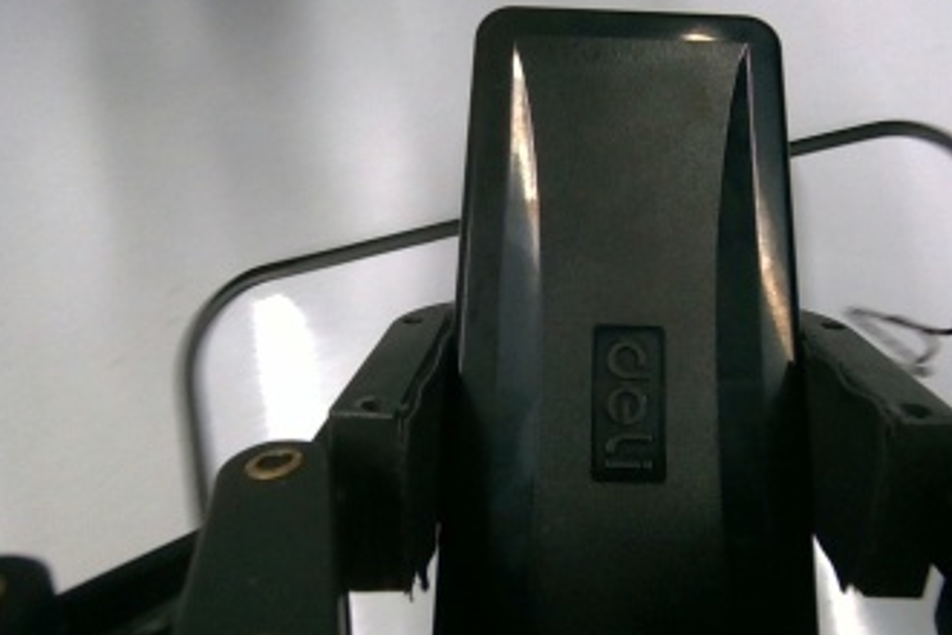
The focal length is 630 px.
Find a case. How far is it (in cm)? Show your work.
Location: (618, 333)
Edge pixels: (460, 327), (794, 327)
Size in the image = 794 - 460 = 334 px
Real size ≈ 4.3 cm
Depth = focal length · real size / size in the image = 630 · 4.3 / 334 = 8.1 cm
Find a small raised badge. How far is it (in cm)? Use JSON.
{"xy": [627, 402], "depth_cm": 7.7}
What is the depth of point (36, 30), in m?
0.13
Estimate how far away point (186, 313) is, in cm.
12.1
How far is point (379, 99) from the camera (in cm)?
13.3
